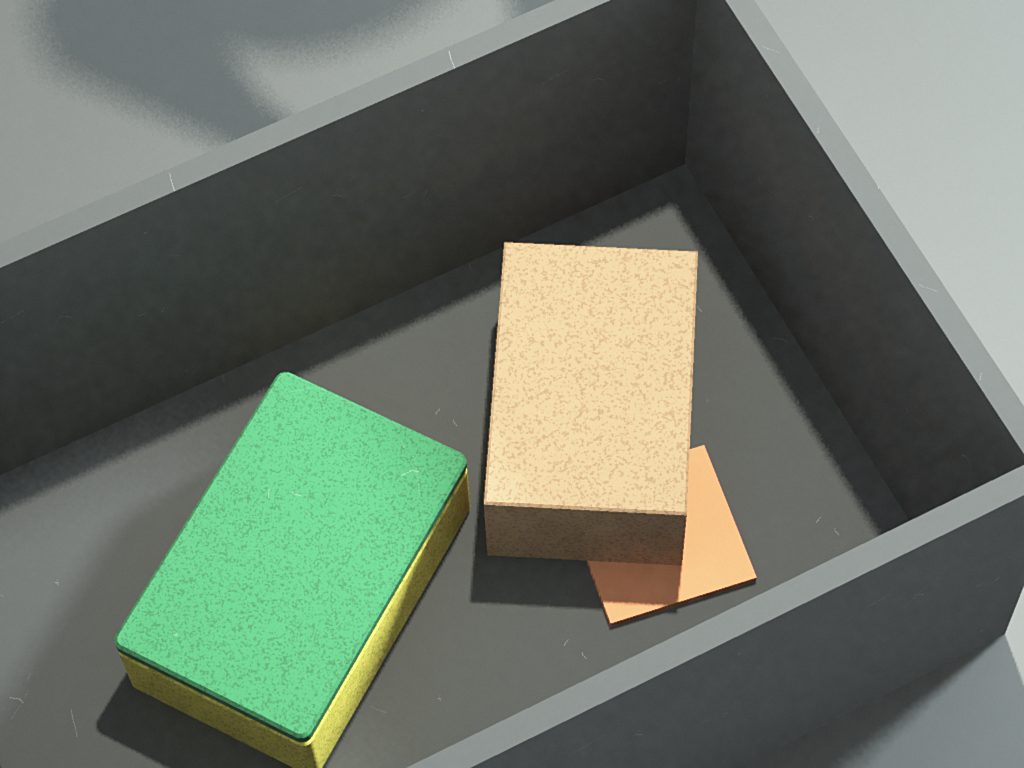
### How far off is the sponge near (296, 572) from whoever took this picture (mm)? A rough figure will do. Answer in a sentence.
The sponge near (296, 572) has a depth from the camera of 808 millimetres.

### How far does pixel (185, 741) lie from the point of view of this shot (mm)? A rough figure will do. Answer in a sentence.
As far as I can tell, pixel (185, 741) is 824 millimetres from the camera.

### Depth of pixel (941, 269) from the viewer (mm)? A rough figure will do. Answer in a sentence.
Pixel (941, 269) appears at a camera distance of 894 millimetres.

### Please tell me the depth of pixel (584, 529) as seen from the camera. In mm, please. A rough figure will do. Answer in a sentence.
Pixel (584, 529) has a depth from the camera of 821 millimetres.

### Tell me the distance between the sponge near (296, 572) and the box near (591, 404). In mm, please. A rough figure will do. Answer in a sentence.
As the crow flies, the sponge near (296, 572) to the box near (591, 404) is 103 millimetres.

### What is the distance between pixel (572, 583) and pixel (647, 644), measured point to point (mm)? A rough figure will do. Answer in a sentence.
In the real scene, pixel (572, 583) and pixel (647, 644) are separated by 31 millimetres, point to point.

